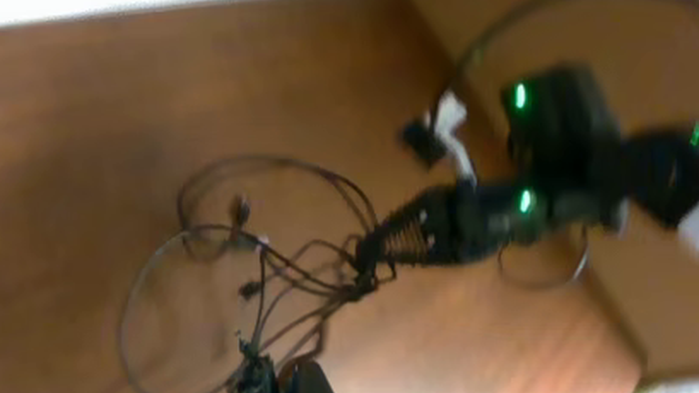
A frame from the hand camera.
camera to point (x=17, y=132) distance pls
Tell me briefly. 49.6 centimeters.
Point (x=470, y=387) or point (x=633, y=29), farther from camera? Answer in a sentence. The more distant is point (x=633, y=29).
Quick check: how far is point (x=576, y=166) from point (x=188, y=110)? Tell me briefly. ~41.1 centimeters
From the camera's point of view, is point (x=188, y=110) or point (x=576, y=166) farther away? Answer in a sentence. I'd go with point (x=188, y=110).
